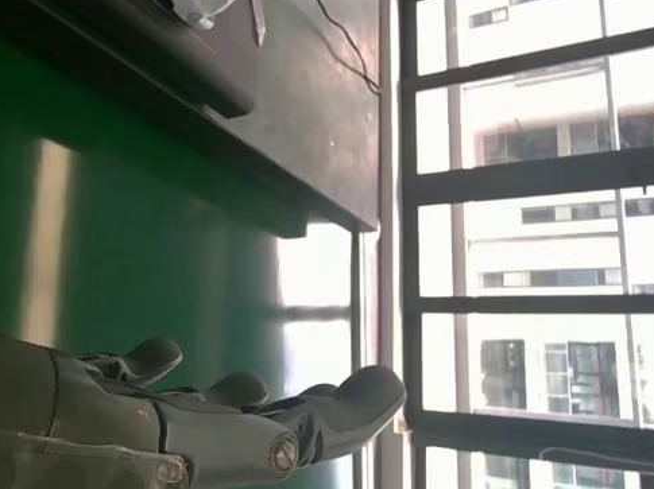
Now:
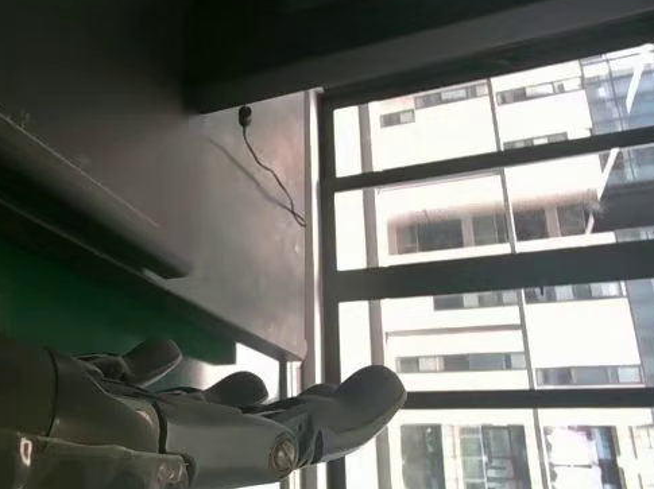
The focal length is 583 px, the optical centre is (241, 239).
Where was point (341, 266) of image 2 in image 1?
[422, 169]
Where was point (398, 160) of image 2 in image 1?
[488, 56]
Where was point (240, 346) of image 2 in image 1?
[311, 215]
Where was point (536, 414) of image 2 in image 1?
[629, 331]
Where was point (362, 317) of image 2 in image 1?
[443, 223]
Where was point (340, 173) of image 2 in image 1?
[422, 71]
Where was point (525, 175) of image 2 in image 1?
[634, 71]
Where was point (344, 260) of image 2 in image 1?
[425, 164]
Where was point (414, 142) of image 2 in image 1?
[508, 36]
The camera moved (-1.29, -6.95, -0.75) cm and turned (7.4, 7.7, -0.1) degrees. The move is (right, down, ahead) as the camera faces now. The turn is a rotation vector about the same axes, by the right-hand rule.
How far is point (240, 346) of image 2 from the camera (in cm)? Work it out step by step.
Match in image 1: (311, 215)
Lens distortion: small
Corrected for the turn = (311, 215) rotated by (-7.4, -7.7, 0.1) degrees = (232, 291)
Disparity in y = 291 - 346 = -55 px
Pixels from centre = 291 - 239 = 52 px
Depth = (focal length × move down - pixels from centre × move ahead) / disparity = (583 × (-6.95) - 52 × (-0.75)) / (-55) = (-4051.85 - (-39)) / (-55) = -4012.85 / (-55) = 73.0 cm
